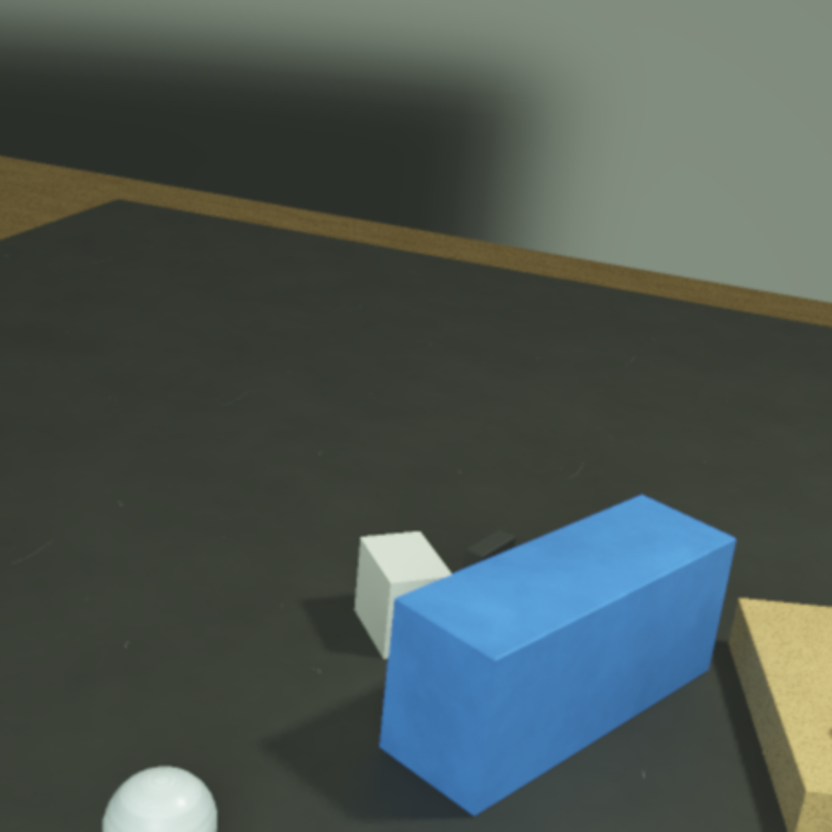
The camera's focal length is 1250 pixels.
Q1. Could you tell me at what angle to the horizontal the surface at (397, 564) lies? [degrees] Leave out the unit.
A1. 0

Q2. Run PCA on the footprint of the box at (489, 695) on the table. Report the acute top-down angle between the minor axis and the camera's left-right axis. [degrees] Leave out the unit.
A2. 44

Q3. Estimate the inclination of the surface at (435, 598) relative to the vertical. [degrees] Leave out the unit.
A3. 90

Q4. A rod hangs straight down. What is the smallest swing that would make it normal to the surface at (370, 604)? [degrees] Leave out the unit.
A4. 90

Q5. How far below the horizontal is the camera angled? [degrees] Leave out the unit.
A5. 22

